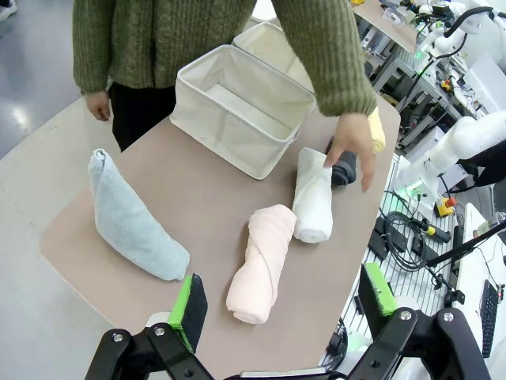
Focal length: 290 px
Imagine someone sliding the pale pink roll at (251, 296) over to the teal towel at (125, 223). Right or left, in the image? Answer: Left.
Imagine the robot picked up the teal towel at (125, 223) and placed it at the white roll at (311, 207). Would it have moved the object closer to the camera or farther from the camera? Answer: Farther.
Moving the white roll at (311, 207) horizontally to reach the teal towel at (125, 223): right or left? Answer: Left.
To drag the pale pink roll at (251, 296) across to the white roll at (311, 207), does it go up or down in the image? Answer: Up.
